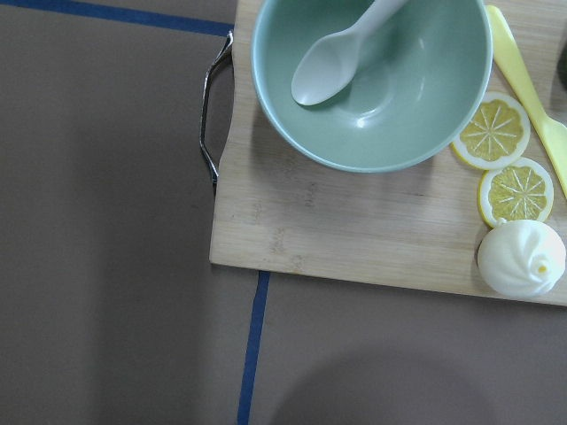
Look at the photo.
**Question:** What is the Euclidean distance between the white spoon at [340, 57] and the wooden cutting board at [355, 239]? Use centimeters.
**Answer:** 13.3 centimeters

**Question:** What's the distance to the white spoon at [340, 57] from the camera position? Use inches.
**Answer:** 10.5 inches

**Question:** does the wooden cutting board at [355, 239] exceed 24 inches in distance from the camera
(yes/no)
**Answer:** no

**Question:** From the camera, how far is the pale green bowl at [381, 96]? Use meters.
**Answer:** 0.286 meters

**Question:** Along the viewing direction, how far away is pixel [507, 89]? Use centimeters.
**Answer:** 31.0 centimeters

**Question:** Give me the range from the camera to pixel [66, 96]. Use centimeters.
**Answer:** 31.4 centimeters

